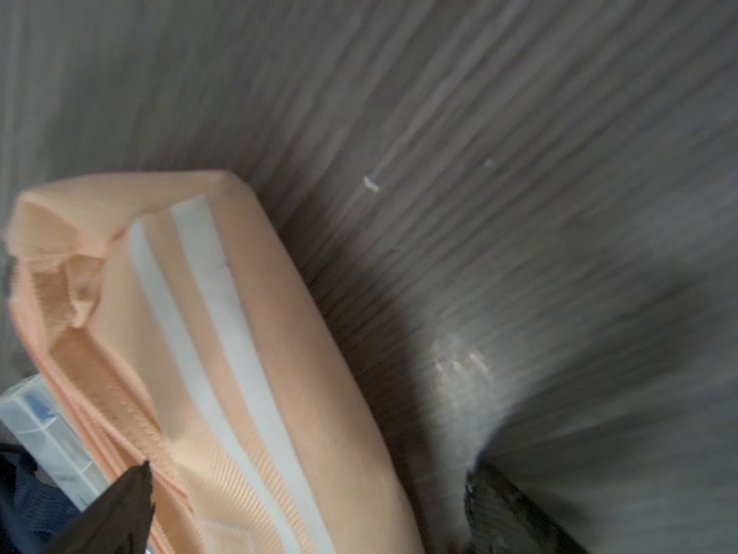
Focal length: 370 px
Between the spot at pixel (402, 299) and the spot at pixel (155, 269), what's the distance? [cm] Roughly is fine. About 5 cm.
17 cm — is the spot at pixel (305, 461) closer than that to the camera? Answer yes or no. Yes.
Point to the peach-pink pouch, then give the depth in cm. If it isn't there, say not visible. (209, 367), 7 cm
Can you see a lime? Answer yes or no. No.
